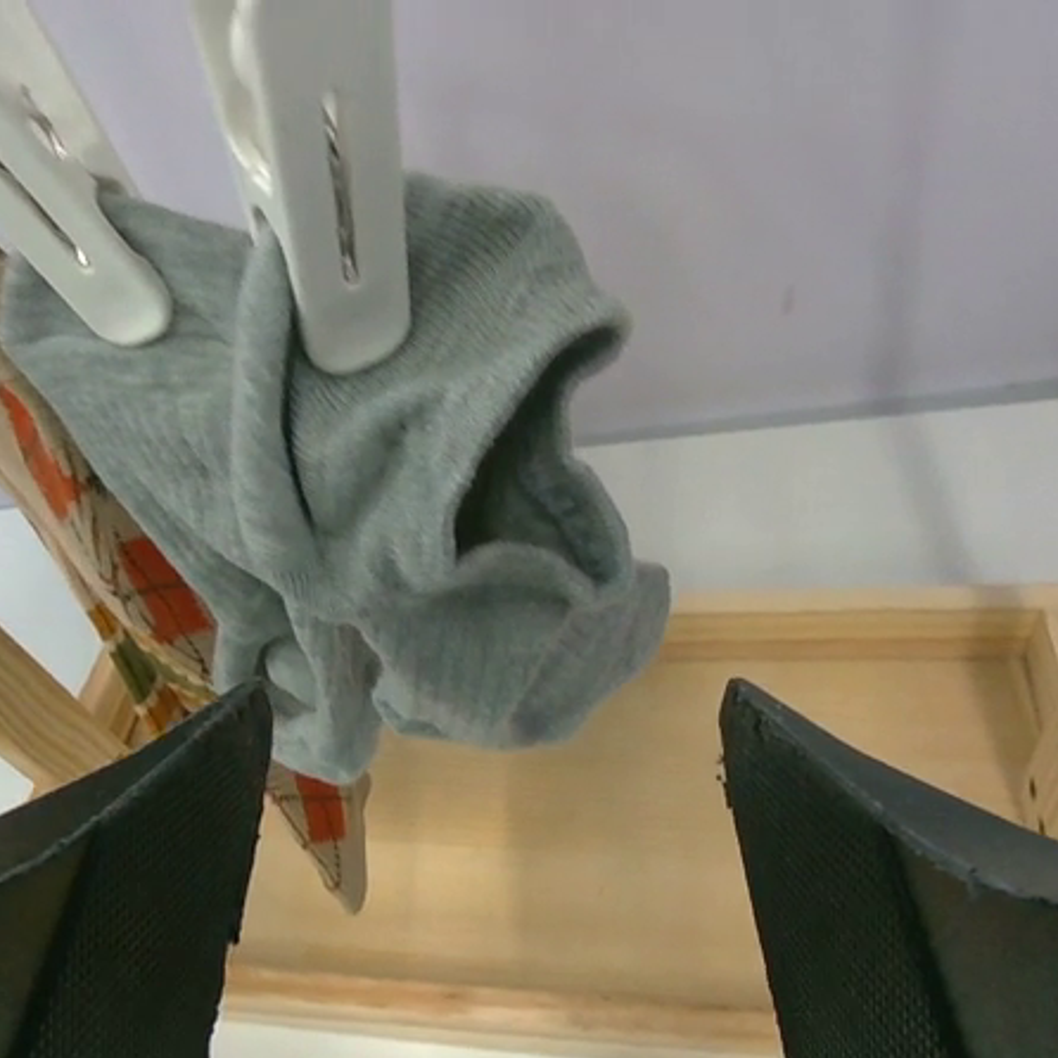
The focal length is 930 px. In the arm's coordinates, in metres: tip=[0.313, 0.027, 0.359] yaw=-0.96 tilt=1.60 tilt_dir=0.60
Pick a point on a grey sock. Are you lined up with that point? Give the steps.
Grey sock: at (402, 511)
Spot straight below the gripper: (491, 701)
Gap right in the picture ≈ -0.002 m
Gap up in the picture ≈ 0.002 m
Picture right, in the arm's axes = (cos(yaw), sin(yaw)) = (cos(-0.96), sin(-0.96)) = (0.574, -0.819)
Picture up, in the arm's axes = (-sin(yaw), cos(yaw)) = (0.819, 0.574)
Move = gap right × picture right + gap up × picture up = -0.002 × (0.574, -0.819) + 0.002 × (0.819, 0.574) = (0.000, 0.003) m
Goal = tip + move = (0.313, 0.027) + (0.000, 0.003) = (0.313, 0.030) m
Length of the move = √(0.000² + 0.003²) = 0.003 m
Lined up (within 0.02 m)? 0.003 < 0.02, so yes
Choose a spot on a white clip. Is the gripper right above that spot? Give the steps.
White clip: at (319, 167)
Spot straight below the gripper: (491, 701)
Gap right in the picture ≈ -0.001 m
Gap up in the picture ≈ 0.021 m
Picture right, in the arm's axes = (cos(yaw), sin(yaw)) = (cos(-0.96), sin(-0.96)) = (0.574, -0.819)
Picture up, in the arm's axes = (-sin(yaw), cos(yaw)) = (0.819, 0.574)
Move = gap right × picture right + gap up × picture up = -0.001 × (0.574, -0.819) + 0.021 × (0.819, 0.574) = (0.017, 0.013) m
Goal = tip + move = (0.313, 0.027) + (0.017, 0.013) = (0.330, 0.040) m
Length of the move = √(0.017² + 0.013²) = 0.021 m
Lined up (within 0.02 m)? 0.021 ≥ 0.02, so no
